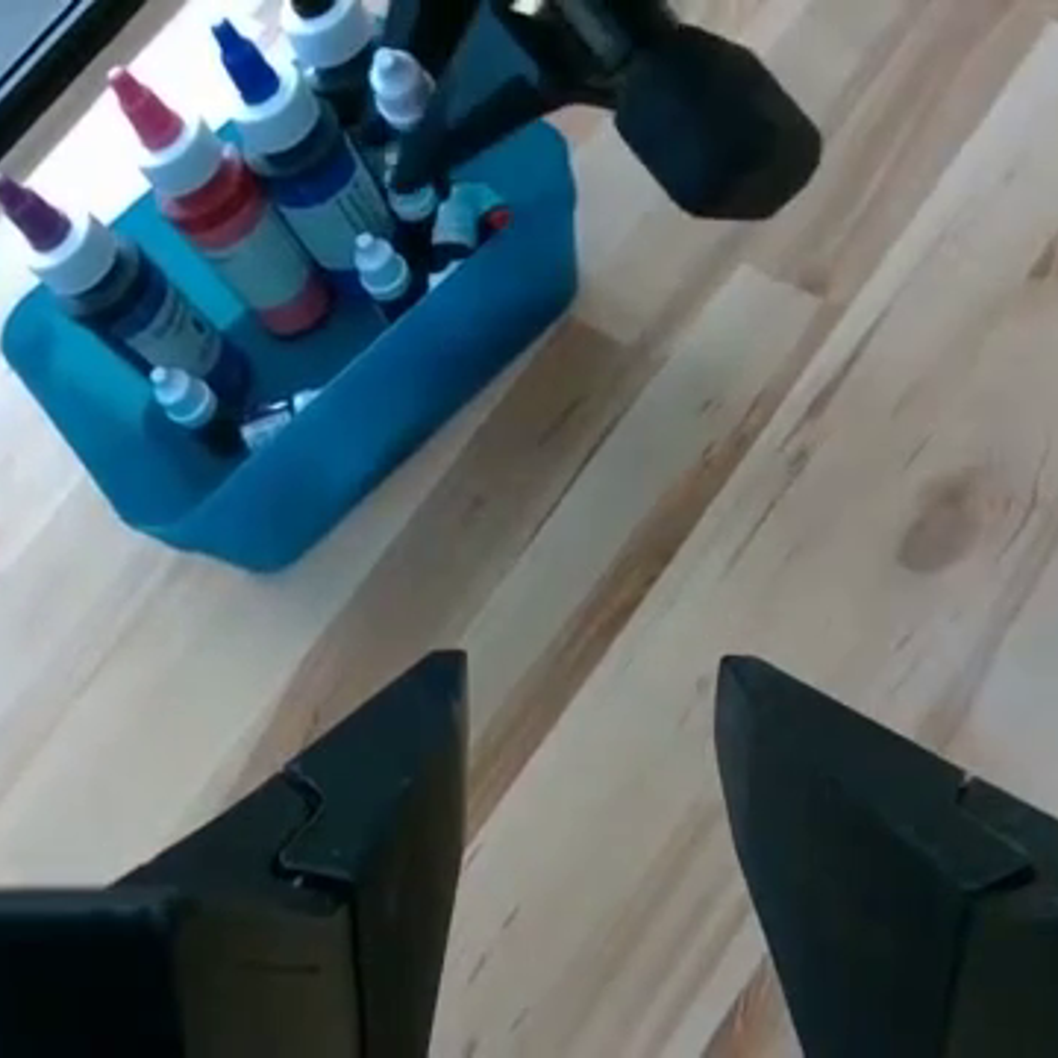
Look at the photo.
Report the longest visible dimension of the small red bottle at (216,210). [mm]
It's 112mm long.
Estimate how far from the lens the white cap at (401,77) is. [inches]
11.1in.
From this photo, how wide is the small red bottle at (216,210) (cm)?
About 3.1cm across.
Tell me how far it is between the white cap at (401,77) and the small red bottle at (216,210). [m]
My estimate is 0.081m.
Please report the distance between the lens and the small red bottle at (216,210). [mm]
Approximately 319mm.
